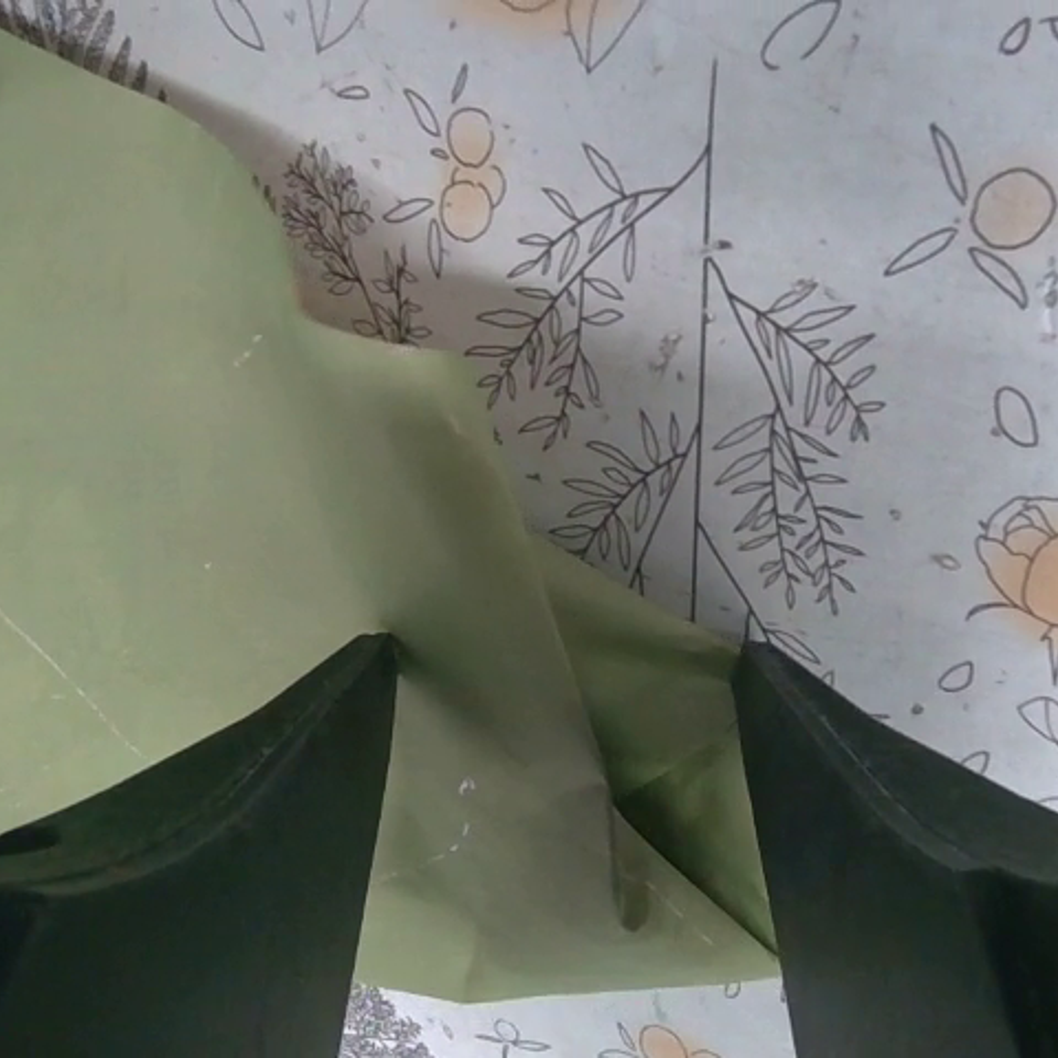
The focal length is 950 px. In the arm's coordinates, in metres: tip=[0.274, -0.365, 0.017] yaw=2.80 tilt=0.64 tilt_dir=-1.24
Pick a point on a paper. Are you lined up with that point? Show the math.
Paper: pixel (54, 490)
Spot straight below the gripper: (594, 636)
Gap right in the picture ≈ -0.116 m
Gap up in the picture ≈ 0.011 m
Picture right, in the arm's axes = (cos(yaw), sin(yaw)) = (cos(2.80), sin(2.80)) = (-0.942, 0.335)
Picture up, in the arm's axes = (-sin(yaw), cos(yaw)) = (-0.335, -0.942)
Move = gap right * picture right + gap up * picture up = -0.116 * (-0.942, 0.335) + 0.011 * (-0.335, -0.942) = (0.106, -0.049) m
Goal = tip + move = (0.274, -0.365) + (0.106, -0.049) = (0.380, -0.414) m
Length of the move = sqrt(0.106^2 + (-0.049)^2) = 0.117 m
Lined up (within 0.02 m)? 0.117 >= 0.02, so no
